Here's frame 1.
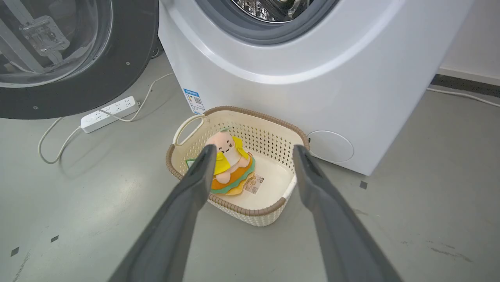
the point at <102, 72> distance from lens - 42.7 cm
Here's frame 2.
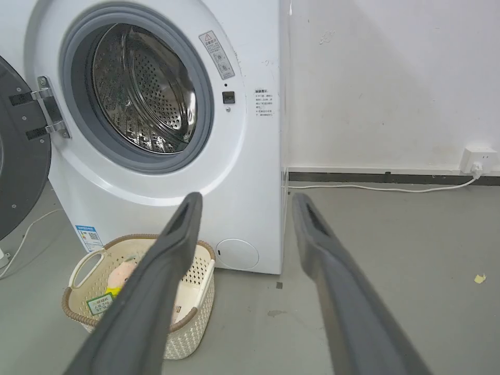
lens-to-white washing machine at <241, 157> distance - 52.4 cm
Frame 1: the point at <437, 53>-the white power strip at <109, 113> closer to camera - the point at <437, 53>
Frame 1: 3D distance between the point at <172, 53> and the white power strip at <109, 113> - 47.1 cm
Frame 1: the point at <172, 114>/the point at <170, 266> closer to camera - the point at <170, 266>
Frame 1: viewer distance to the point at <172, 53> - 54.7 cm
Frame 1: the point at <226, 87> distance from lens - 51.8 cm
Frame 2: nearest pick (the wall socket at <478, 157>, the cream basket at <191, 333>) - the cream basket
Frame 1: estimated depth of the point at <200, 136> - 52.4 cm
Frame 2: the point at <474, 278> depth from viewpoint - 65.6 cm
